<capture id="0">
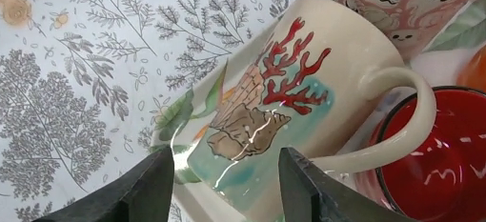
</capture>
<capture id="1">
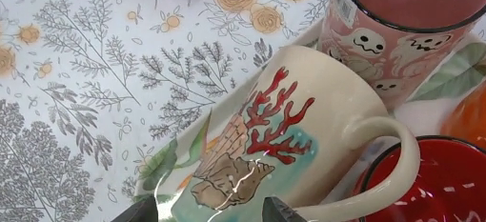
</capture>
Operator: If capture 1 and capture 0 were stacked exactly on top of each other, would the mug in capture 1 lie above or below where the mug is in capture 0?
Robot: below
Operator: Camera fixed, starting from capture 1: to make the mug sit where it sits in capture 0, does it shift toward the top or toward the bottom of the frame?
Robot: toward the top
